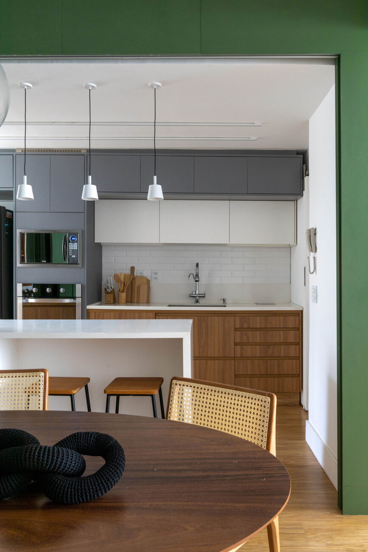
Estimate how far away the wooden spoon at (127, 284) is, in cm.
495.7
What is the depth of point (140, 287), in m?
5.008
